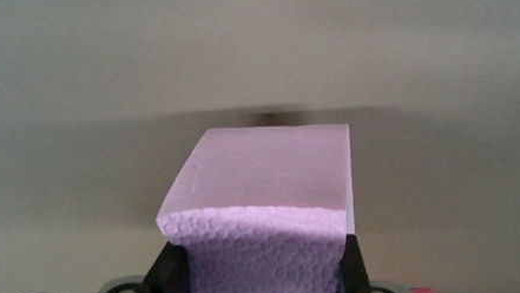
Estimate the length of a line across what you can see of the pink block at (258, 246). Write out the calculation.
Actual size ≈ 4.8 cm
Endpoints: (184, 246), (343, 246)
Size in the image = 343 − 184 = 159 px
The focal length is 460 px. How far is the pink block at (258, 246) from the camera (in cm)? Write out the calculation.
Distance = focal length × actual size ÷ size in the image = 460 × 4.8 ÷ 159 = 13.9 cm
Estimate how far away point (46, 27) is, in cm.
20.3
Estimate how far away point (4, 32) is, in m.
0.20
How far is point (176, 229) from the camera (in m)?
0.14
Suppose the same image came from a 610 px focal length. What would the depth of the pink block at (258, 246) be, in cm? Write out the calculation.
Distance = focal length × actual size ÷ size in the image = 610 × 4.8 ÷ 159 = 18.4 cm
